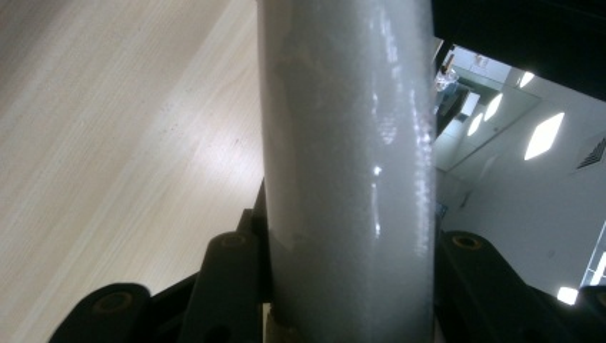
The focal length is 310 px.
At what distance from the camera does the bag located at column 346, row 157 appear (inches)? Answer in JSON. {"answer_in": 2.4}
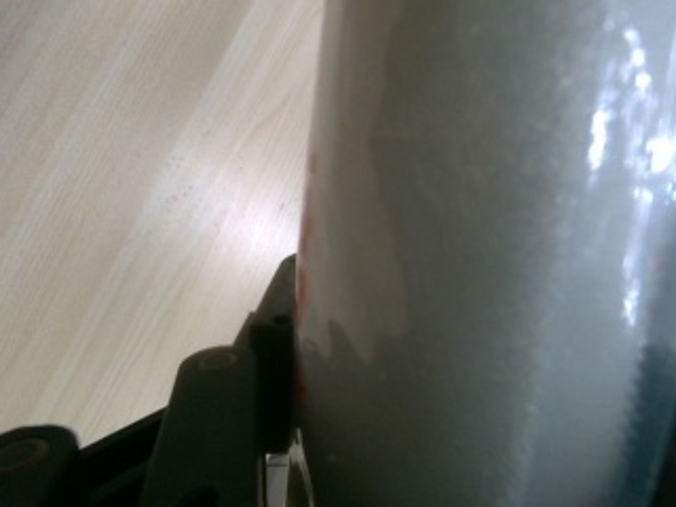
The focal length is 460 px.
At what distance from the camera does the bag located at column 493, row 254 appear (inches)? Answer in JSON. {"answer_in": 2.2}
